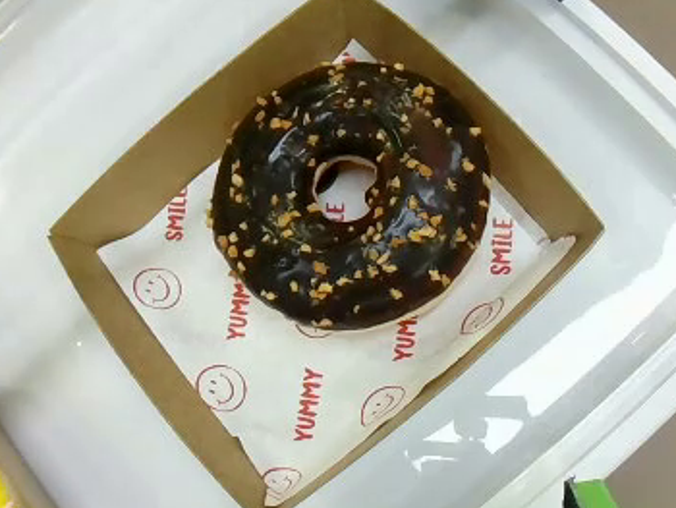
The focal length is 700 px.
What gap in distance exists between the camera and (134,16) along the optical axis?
0.289m

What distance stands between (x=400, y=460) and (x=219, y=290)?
0.295 feet

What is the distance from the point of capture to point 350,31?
0.260 metres

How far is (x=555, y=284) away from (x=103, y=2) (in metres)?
0.230

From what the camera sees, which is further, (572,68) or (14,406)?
(14,406)

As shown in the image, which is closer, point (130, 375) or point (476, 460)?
point (476, 460)

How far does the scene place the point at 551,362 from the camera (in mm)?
228

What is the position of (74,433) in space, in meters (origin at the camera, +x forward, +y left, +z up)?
(0.253, 0.103, -0.069)

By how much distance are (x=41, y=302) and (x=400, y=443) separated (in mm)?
154

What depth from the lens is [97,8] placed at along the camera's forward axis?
29.4cm

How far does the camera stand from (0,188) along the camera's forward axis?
283mm

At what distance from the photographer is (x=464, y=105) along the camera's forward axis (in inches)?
9.15

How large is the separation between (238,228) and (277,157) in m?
0.027

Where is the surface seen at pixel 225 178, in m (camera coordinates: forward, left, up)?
(0.231, 0.038, 0.025)

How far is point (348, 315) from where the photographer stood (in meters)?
0.215

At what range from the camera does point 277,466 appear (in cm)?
23.7

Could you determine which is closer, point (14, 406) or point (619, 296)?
point (619, 296)

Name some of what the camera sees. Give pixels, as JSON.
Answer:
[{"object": "nut-topped donut", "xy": [346, 194]}]
